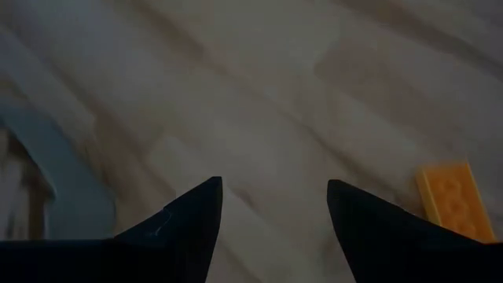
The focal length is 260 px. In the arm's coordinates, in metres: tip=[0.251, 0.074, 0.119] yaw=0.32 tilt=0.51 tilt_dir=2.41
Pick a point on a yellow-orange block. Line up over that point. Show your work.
Yellow-orange block: at (446, 181)
Spot straight below the gripper: (304, 174)
Offset right in the image ≈ 0.108 m
Offset up in the image ≈ -0.004 m
Image right, in the arm's axes = (cos(yaw), sin(yaw)) = (cos(0.32), sin(0.32)) = (0.949, 0.315)
Image up, in the arm's axes = (-sin(yaw), cos(yaw)) = (-0.315, 0.949)
Move = offset right × image right + offset up × image up = 0.108 × (0.949, 0.315) + (-0.004) × (-0.315, 0.949) = (0.104, 0.030) m
Target = tip + move = (0.251, 0.074) + (0.104, 0.030) = (0.355, 0.104) m
Distance to move = √(0.104² + 0.030²) = 0.108 m
Lined up before the move (within 0.02 m)? 0.108 ≥ 0.02, so no
